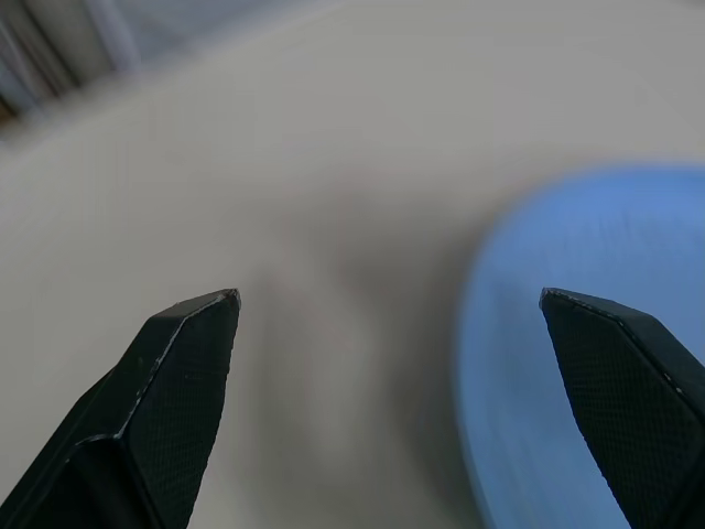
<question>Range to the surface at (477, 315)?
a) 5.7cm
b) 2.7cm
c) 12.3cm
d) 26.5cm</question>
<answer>c</answer>
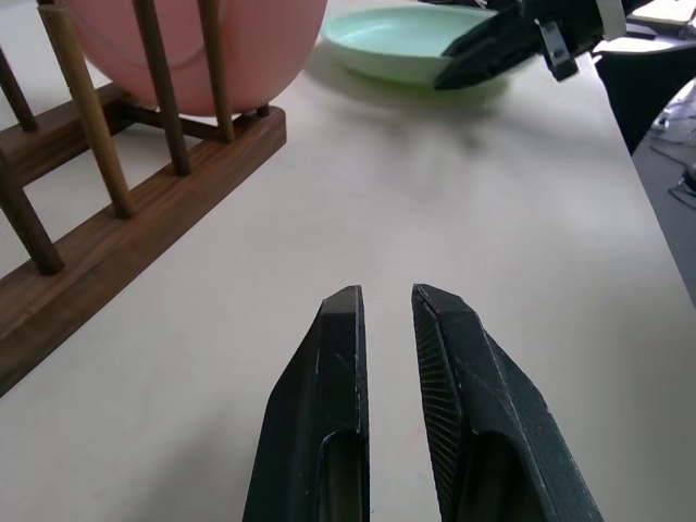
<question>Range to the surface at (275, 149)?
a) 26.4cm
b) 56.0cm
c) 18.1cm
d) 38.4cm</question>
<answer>a</answer>
